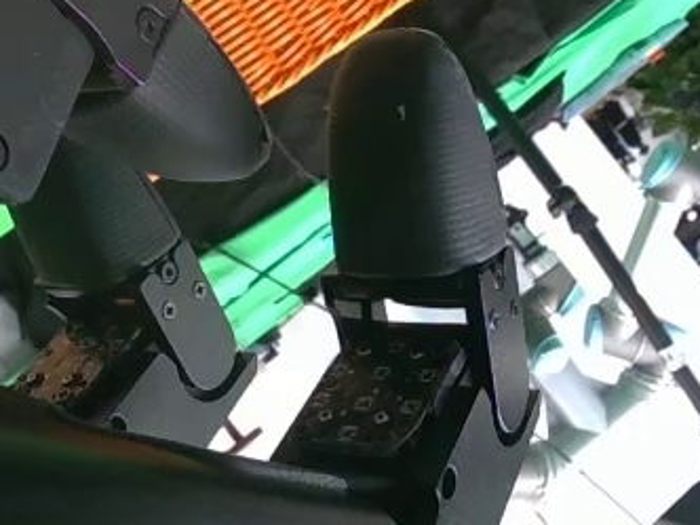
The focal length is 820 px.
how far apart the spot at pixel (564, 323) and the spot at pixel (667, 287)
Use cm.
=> 32.4 cm
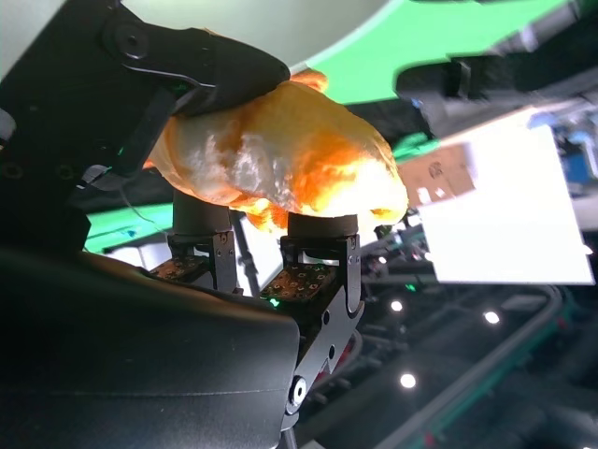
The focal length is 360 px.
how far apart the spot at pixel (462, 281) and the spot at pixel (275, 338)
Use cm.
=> 283.2 cm
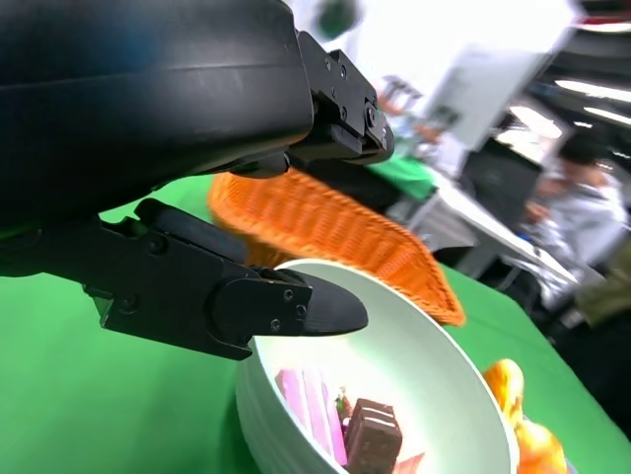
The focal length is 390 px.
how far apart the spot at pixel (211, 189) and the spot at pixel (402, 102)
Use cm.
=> 99.7 cm
